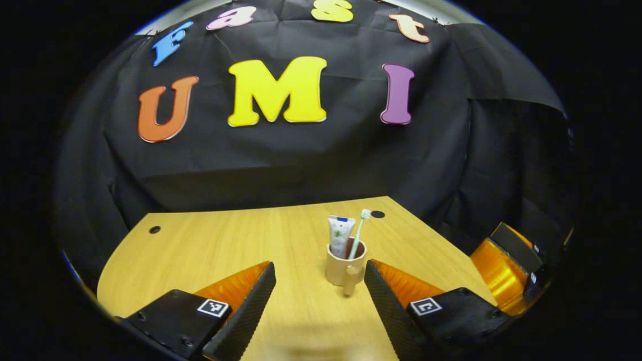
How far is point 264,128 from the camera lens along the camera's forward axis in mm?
532

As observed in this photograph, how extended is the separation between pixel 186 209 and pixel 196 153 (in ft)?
0.918

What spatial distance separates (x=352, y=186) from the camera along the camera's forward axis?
2.101 feet

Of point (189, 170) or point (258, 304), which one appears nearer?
point (258, 304)

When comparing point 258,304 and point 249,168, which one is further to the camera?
point 249,168

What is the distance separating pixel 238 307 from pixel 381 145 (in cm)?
62.7

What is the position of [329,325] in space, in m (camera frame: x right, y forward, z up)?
(0.016, 0.229, -0.308)

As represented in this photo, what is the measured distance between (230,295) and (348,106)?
58.5cm

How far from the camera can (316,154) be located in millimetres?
567

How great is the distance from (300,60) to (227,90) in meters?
0.261

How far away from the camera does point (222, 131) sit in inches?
20.02

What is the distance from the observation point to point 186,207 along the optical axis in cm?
57.5

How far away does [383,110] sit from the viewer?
54.0cm

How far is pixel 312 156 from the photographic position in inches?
22.35

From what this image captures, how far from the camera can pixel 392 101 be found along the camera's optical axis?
0.522 m

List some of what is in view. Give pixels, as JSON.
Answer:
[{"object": "toothpaste tube", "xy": [340, 237]}, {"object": "beige cup", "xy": [343, 269]}, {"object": "wooden desktop", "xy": [218, 250]}]

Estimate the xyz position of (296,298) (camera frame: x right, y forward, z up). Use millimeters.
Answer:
(-52, 293, -275)
